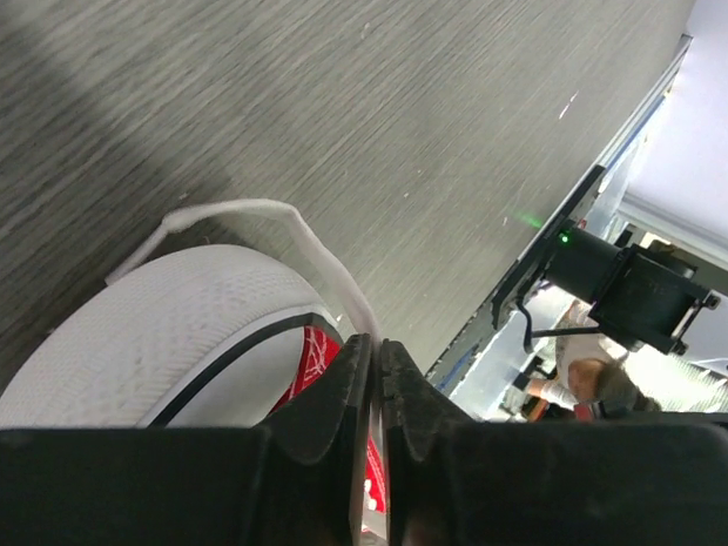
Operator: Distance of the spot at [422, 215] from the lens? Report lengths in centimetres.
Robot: about 25.2 cm
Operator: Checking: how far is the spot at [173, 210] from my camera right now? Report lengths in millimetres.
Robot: about 132 mm
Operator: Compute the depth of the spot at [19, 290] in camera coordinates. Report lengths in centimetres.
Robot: about 11.1 cm
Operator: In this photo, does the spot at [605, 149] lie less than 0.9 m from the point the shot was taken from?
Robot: yes
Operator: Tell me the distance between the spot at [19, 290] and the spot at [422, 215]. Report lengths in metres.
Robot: about 0.178 m
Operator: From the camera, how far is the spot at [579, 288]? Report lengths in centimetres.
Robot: about 47.9 cm
